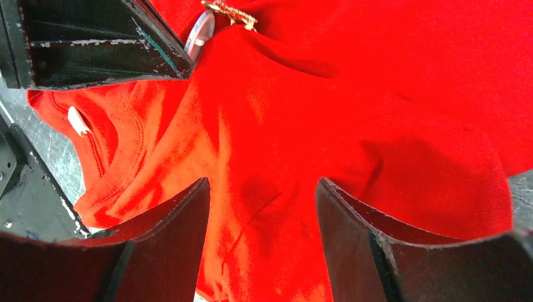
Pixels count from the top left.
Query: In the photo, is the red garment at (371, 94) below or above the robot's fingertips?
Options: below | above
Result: above
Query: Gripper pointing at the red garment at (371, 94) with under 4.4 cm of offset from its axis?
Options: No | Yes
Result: No
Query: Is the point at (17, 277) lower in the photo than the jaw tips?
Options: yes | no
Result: yes
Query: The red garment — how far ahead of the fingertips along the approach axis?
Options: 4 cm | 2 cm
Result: 4 cm
